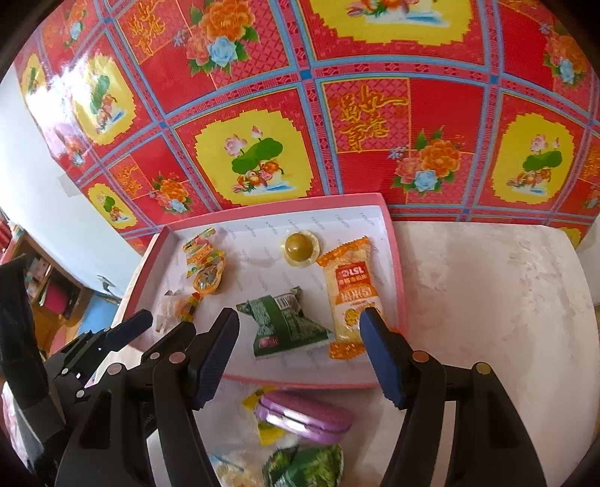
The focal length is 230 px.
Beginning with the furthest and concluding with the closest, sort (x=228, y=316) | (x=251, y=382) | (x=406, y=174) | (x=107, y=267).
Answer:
(x=107, y=267) > (x=406, y=174) > (x=251, y=382) > (x=228, y=316)

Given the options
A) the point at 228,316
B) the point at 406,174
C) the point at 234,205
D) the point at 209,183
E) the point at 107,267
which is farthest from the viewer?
the point at 107,267

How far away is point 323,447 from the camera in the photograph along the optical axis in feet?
0.334

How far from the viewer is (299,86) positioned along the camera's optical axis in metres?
0.140

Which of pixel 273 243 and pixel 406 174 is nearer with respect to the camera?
pixel 406 174

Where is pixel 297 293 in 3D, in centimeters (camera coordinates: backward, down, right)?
(-19.9, 3.7, -0.3)

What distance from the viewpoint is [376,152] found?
17.6 cm

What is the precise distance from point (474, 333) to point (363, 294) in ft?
0.342

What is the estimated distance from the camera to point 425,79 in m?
0.113

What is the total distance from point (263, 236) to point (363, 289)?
0.443 feet

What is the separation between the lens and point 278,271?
222 mm

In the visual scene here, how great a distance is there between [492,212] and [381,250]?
0.146 meters

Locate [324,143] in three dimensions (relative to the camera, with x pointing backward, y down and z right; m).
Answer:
(-0.179, -0.091, 0.020)

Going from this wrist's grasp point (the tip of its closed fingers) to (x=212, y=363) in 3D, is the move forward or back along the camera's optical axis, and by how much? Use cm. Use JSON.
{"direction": "back", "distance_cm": 5.6}

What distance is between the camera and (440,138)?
14.8cm

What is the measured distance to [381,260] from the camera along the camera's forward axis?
19.8 centimetres

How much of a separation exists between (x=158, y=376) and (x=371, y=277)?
0.511 ft

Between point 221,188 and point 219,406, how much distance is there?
0.220 m

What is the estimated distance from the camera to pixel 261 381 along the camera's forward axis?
0.451 feet

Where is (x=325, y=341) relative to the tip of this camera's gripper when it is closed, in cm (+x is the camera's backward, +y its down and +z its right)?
(-2.5, 2.7, 1.6)

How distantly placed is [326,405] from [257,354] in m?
0.059

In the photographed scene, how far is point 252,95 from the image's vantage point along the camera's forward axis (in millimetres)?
149

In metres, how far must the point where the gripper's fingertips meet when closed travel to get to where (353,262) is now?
0.073

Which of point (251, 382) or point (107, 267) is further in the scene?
point (107, 267)

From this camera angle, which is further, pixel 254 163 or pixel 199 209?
pixel 199 209

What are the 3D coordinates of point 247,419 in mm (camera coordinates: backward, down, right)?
(-144, 135, -43)

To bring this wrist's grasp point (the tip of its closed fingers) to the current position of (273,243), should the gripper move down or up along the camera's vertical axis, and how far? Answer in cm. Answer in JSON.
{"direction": "up", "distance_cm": 4.4}
